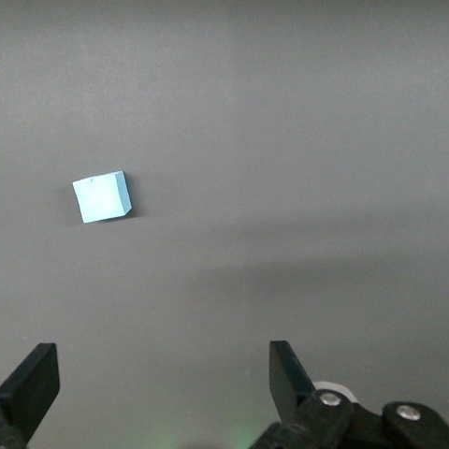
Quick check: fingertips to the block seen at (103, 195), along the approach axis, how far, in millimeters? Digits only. 347
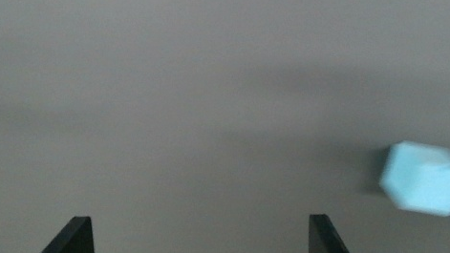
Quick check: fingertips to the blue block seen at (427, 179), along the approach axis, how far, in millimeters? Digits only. 239
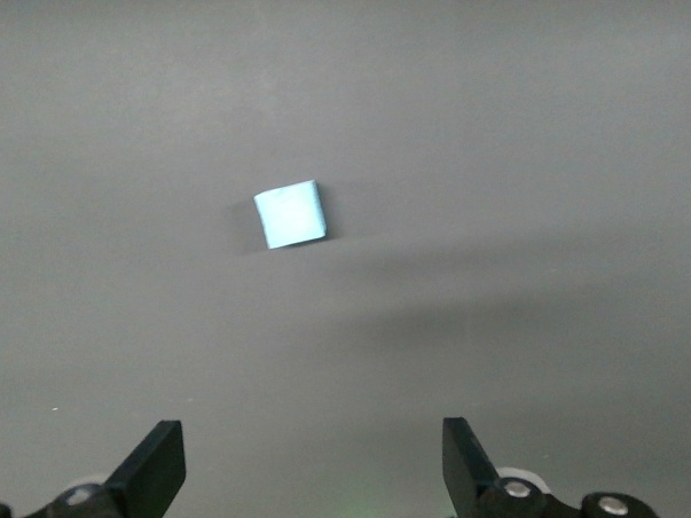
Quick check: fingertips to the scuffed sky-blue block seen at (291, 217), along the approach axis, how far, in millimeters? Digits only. 322
